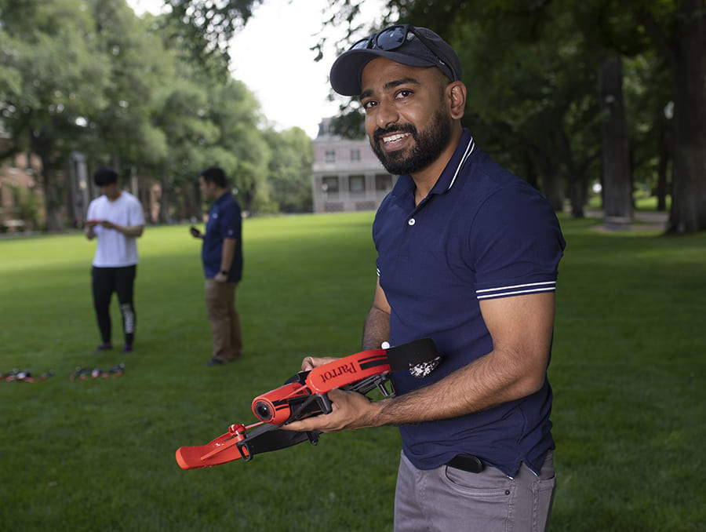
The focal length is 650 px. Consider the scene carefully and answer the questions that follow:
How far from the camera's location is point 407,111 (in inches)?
78.9

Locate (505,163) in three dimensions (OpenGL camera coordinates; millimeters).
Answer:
(11725, 7867, -50062)

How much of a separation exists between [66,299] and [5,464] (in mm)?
9564

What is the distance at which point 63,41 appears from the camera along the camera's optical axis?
4169cm

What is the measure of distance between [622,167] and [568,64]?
6624 mm

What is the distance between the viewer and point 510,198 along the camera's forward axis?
1771 mm

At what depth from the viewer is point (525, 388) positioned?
1.79 metres

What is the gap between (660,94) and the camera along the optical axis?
31.1 metres

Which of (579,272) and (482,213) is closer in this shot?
(482,213)

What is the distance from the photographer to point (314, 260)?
20.8 meters

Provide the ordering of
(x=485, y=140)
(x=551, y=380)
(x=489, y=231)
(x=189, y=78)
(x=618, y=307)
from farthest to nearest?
(x=189, y=78)
(x=485, y=140)
(x=618, y=307)
(x=551, y=380)
(x=489, y=231)

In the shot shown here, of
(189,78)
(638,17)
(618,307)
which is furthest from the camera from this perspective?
(189,78)

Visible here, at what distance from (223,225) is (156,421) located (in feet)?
8.40

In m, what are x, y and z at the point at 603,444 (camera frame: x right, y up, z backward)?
(1.92, -1.37, -5.00)

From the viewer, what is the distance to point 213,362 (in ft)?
26.2

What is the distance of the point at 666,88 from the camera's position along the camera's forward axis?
2908 cm

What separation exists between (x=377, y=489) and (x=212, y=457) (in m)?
2.77

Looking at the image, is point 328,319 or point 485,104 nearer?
point 328,319

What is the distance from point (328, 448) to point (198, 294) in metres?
9.44

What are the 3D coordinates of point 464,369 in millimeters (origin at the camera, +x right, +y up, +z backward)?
(314, -290, -1830)

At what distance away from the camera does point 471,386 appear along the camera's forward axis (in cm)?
179

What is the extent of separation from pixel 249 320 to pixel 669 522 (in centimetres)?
793

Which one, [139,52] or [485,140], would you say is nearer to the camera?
[485,140]
